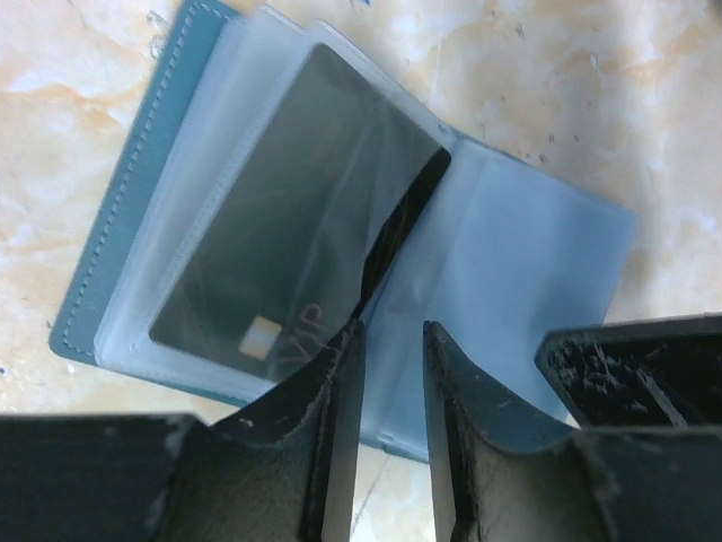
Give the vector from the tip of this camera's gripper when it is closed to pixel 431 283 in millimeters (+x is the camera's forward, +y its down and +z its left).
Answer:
(1, -15, -13)

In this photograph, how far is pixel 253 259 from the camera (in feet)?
0.422

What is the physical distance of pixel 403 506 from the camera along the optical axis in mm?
166

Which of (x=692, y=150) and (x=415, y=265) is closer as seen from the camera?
(x=415, y=265)

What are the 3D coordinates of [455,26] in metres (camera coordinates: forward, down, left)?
(0.153, -0.078, -0.030)

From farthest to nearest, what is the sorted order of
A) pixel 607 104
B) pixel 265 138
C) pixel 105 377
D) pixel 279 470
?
pixel 607 104, pixel 105 377, pixel 265 138, pixel 279 470

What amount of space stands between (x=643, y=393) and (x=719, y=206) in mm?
122

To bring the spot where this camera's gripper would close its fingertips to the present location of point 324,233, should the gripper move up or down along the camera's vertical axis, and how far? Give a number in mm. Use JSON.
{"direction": "up", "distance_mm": 30}

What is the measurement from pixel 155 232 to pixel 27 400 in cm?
6.1

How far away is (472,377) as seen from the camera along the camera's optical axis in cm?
9.7

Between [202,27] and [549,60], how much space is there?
11.1 centimetres

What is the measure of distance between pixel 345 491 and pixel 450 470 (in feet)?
0.124

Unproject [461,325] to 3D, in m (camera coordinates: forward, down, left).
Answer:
(0.151, 0.017, -0.032)

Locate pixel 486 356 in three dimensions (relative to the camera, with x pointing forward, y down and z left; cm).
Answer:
(15.1, 2.7, -3.9)

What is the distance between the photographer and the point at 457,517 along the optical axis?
7.9 centimetres

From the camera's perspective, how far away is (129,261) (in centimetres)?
13.3

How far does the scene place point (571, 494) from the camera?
0.038 metres

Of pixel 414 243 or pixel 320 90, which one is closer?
pixel 320 90

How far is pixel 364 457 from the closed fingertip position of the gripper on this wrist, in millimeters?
45

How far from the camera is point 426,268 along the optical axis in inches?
5.92

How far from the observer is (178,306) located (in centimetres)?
12.3

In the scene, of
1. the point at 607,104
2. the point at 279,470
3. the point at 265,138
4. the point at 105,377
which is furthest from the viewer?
the point at 607,104

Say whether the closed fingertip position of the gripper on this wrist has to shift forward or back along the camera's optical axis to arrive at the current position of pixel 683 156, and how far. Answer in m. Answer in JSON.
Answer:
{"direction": "forward", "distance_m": 0.028}

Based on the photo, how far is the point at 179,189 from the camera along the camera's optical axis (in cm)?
12.4

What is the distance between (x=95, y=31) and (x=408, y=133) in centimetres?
8.8

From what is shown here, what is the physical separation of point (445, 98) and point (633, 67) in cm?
7.5
